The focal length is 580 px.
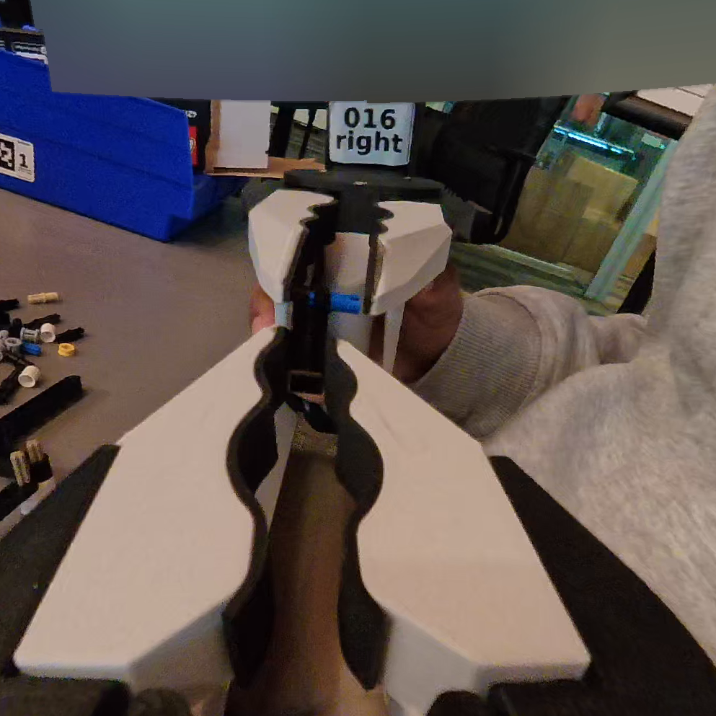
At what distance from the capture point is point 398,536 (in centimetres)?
7.8

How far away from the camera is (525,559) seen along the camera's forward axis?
0.076m

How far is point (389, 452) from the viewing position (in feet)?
0.311

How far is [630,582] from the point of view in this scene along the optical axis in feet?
0.242

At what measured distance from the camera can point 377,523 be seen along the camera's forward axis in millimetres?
80

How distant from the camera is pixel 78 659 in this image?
60 mm

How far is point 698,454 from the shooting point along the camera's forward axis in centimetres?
18.0

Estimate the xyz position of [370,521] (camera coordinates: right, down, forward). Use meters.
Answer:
(0.002, 0.024, 0.081)

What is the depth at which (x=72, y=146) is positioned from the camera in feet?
1.429

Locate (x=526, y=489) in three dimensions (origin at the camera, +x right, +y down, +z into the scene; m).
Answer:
(0.025, 0.020, 0.089)

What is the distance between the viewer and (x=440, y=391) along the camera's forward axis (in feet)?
1.035
